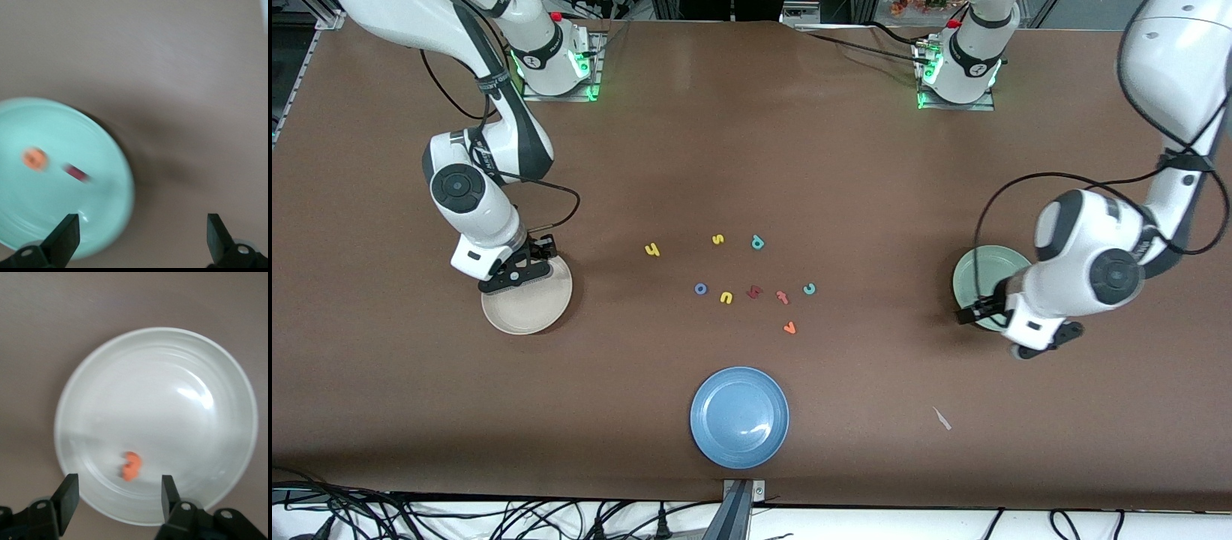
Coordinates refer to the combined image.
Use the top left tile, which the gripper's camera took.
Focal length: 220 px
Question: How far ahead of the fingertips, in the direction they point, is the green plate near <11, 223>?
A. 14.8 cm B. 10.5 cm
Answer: B

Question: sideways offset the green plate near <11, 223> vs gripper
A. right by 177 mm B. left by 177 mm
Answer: B

